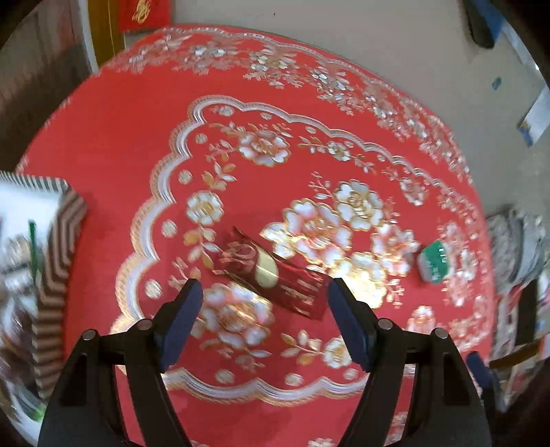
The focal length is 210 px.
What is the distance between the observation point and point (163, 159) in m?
0.162

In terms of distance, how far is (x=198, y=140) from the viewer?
0.177 metres

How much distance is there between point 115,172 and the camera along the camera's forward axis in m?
0.148

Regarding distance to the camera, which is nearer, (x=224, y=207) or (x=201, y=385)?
(x=201, y=385)

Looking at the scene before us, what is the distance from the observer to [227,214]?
158mm

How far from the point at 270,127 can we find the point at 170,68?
0.180 m

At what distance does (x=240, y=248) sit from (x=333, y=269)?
77 mm

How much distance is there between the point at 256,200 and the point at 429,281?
19.8cm

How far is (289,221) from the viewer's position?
168 millimetres

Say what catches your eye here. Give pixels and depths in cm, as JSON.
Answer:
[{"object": "red snack packet", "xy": [272, 272], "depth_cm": 14.5}, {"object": "counter", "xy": [120, 144], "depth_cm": 15.7}]

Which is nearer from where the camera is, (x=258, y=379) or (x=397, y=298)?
(x=258, y=379)

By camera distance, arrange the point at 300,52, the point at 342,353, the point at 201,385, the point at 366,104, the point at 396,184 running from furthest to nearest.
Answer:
1. the point at 300,52
2. the point at 366,104
3. the point at 396,184
4. the point at 342,353
5. the point at 201,385

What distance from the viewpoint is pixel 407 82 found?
35.9 cm

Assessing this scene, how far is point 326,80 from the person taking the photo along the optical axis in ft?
0.913

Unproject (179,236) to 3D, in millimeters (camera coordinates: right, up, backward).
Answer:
(-61, -8, -144)

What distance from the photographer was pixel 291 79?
9.94 inches

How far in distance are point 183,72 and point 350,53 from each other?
38.9 cm

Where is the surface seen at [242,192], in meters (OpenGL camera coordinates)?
(-0.018, 0.026, -0.167)
